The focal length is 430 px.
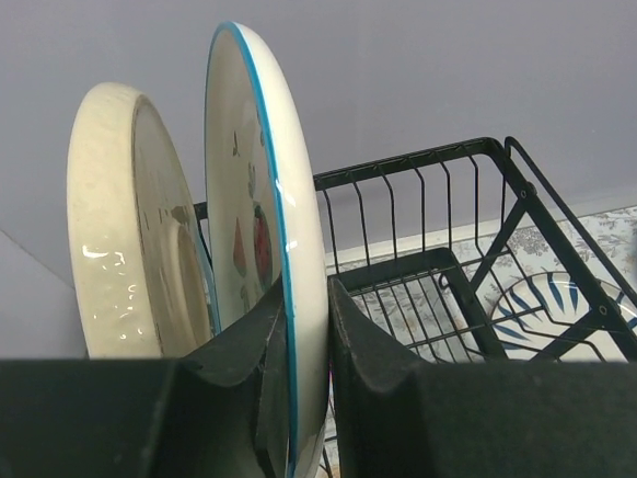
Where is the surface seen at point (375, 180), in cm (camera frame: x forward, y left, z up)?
(48.4, -6.5, 6.6)

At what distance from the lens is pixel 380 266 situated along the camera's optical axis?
1.606 ft

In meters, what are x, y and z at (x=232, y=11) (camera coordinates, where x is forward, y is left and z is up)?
(0.300, 0.061, 0.161)

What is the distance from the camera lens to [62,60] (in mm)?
302

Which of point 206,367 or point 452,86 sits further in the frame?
point 452,86

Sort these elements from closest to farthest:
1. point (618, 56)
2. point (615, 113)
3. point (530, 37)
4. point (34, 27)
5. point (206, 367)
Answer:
1. point (206, 367)
2. point (34, 27)
3. point (530, 37)
4. point (618, 56)
5. point (615, 113)

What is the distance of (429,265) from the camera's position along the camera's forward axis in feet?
1.606

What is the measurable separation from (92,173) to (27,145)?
0.972ft

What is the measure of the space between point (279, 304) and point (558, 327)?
1.577 feet

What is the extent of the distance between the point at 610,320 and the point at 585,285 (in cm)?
2.5

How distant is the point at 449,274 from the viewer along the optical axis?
48.9 cm

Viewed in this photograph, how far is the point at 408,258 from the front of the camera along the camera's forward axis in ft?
1.598

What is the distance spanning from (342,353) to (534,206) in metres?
0.268

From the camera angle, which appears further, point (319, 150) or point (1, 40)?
point (319, 150)

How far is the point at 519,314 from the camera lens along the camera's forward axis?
0.490 m

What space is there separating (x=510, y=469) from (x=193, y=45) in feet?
1.127

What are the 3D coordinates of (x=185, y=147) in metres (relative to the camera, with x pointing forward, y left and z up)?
(0.392, 0.123, 0.084)

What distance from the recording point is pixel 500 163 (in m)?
0.328

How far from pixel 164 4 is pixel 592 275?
0.330m

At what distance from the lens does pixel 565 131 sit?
47.6 centimetres

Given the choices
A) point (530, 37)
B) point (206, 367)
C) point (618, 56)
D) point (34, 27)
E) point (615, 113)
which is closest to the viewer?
point (206, 367)

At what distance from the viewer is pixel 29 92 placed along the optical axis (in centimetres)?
31.7

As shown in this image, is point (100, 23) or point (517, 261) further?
point (517, 261)
